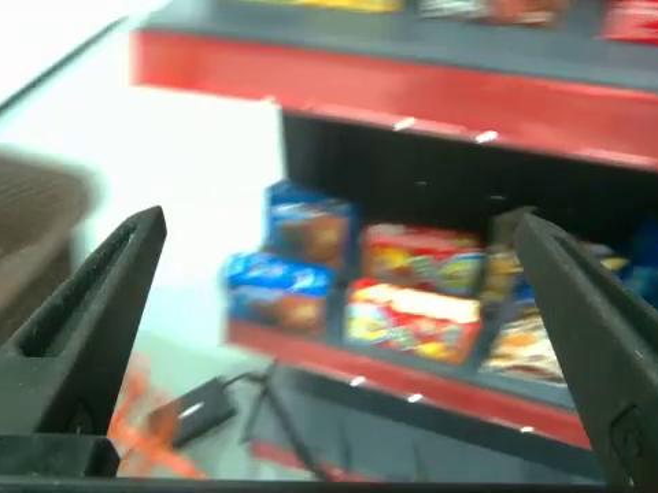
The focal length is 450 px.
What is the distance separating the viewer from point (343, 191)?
2.139 ft

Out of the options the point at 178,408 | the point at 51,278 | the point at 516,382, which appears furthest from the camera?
the point at 178,408

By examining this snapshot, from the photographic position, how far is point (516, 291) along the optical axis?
0.500 meters

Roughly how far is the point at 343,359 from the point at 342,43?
16.44 inches

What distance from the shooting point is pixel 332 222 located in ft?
2.045

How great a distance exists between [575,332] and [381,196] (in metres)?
0.547

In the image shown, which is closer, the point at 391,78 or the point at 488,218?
the point at 391,78

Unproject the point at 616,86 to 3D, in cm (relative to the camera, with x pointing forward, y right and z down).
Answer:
(29.0, 17.7, -9.9)

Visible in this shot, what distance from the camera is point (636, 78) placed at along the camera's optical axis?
0.974 feet

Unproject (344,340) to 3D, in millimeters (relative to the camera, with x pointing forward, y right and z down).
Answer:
(600, 20, 124)

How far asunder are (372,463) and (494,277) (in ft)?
1.555

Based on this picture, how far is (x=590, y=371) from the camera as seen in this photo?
9.6 centimetres

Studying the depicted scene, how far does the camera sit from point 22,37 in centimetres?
149.6

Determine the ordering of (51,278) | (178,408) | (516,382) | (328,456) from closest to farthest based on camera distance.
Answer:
(51,278) → (516,382) → (328,456) → (178,408)

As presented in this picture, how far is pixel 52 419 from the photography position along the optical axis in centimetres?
6.9

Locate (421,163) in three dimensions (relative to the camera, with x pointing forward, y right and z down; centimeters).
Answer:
(59.9, 11.9, -10.8)

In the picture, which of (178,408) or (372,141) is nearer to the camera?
(372,141)

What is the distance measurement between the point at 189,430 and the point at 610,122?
103.5 cm

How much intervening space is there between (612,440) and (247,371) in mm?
1114

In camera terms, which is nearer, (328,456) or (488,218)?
(488,218)

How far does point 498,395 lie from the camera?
1.914 ft

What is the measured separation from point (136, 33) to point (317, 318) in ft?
1.210

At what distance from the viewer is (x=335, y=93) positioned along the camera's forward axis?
0.313m
